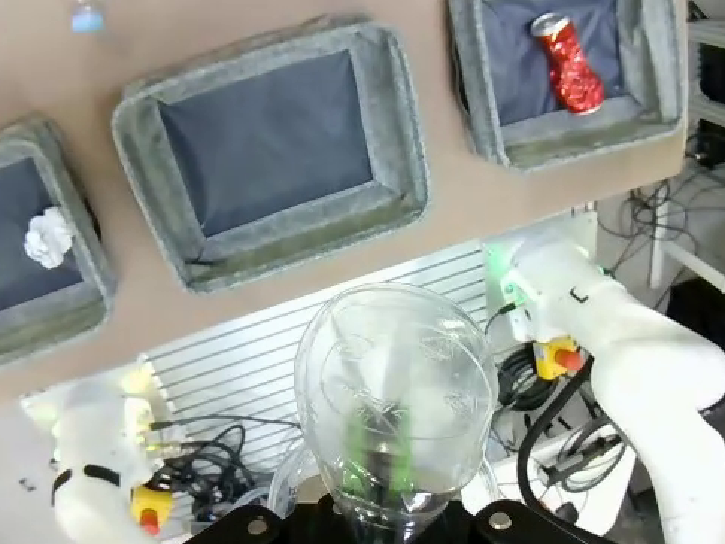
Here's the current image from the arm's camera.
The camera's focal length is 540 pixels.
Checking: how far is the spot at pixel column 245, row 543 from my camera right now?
9.4 centimeters
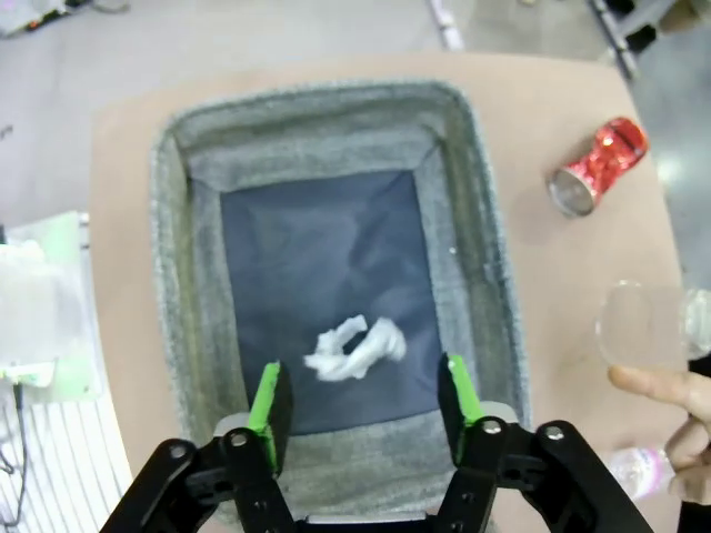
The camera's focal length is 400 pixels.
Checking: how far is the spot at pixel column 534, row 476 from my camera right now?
9.1 centimeters
